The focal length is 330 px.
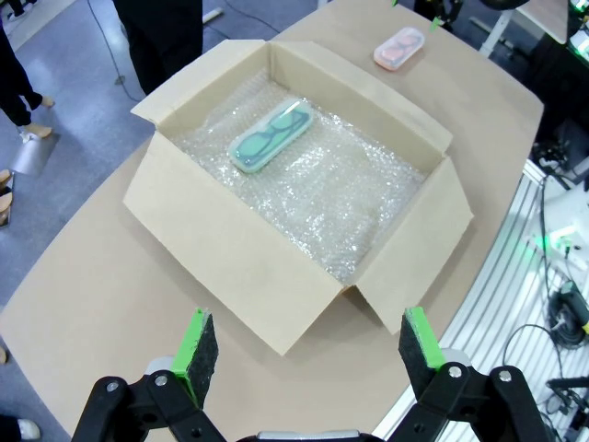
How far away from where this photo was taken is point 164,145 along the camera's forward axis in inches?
17.45

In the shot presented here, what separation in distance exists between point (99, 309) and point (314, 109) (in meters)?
0.496

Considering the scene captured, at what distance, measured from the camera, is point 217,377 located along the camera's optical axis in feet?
1.418

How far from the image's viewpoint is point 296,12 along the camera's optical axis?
199.3cm

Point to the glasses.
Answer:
(267, 144)

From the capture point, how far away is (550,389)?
563 mm

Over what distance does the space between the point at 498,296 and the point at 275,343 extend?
1.726 ft

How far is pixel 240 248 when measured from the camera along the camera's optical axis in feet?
1.377

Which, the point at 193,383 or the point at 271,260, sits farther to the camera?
the point at 271,260

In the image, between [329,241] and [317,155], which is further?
[317,155]

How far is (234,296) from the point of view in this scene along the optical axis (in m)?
0.431

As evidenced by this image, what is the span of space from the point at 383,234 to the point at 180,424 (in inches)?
17.65

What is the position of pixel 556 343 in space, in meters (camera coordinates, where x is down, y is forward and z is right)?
(0.284, 0.595, 0.636)

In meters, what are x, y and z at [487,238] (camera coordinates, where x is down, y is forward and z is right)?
(0.021, 0.525, 0.342)

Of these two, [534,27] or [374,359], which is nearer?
[374,359]

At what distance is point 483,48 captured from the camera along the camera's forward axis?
1397mm

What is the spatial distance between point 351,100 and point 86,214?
0.489 m

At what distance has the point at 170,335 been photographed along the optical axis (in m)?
0.448
